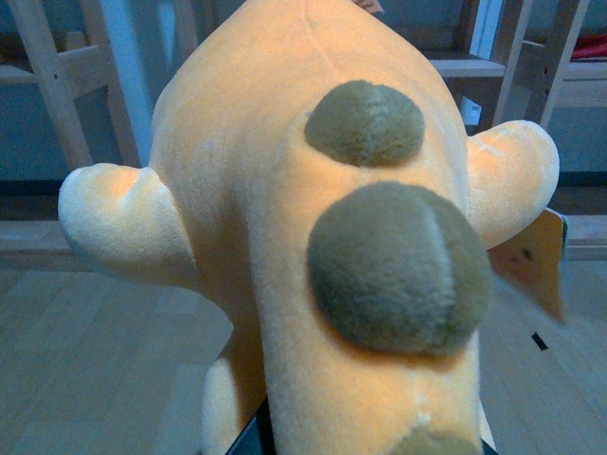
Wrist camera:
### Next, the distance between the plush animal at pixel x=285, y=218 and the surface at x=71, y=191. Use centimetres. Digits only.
9.4

